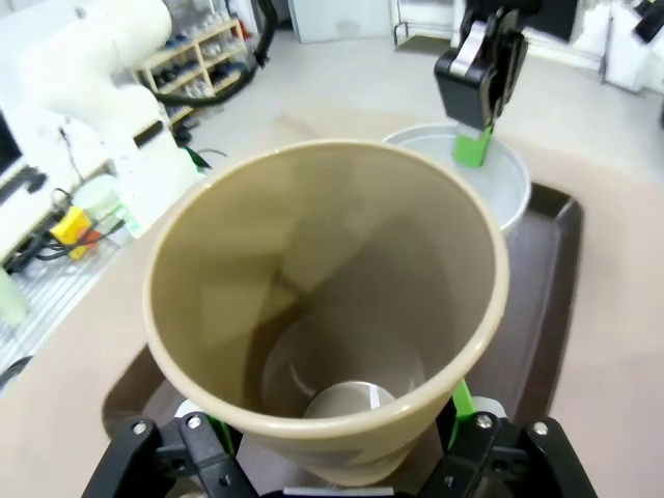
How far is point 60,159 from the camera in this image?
2.677 ft

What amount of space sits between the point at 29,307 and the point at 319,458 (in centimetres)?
77.9

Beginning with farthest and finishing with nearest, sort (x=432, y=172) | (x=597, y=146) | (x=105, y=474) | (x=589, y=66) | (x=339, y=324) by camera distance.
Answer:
(x=589, y=66), (x=597, y=146), (x=339, y=324), (x=432, y=172), (x=105, y=474)

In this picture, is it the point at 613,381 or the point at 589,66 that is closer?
the point at 613,381

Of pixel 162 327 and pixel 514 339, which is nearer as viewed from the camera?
pixel 162 327

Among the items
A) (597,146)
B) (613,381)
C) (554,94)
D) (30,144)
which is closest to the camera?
(613,381)

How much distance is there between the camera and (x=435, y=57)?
3066 millimetres

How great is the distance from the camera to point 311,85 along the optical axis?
2.890 meters

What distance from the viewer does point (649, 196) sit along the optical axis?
1.128 feet

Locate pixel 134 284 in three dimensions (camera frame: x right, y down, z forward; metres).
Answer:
(-0.215, 0.029, 0.360)

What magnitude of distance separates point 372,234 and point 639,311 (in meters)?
0.291

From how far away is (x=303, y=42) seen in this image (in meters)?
3.884

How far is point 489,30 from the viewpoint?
0.523 ft

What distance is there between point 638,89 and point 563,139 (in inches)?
61.58

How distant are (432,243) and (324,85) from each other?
3.077 metres

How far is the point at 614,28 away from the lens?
2123 millimetres

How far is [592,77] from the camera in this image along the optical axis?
261.7 centimetres

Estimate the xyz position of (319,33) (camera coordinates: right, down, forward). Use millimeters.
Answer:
(-205, -2548, 3775)

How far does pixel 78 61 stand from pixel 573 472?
588 mm

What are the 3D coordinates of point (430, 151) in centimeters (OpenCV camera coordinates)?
(7.2, -8.2, 27.9)

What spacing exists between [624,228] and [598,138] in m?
2.247

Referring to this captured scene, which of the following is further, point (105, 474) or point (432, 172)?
point (432, 172)

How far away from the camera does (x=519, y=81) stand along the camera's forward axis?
2.565 metres
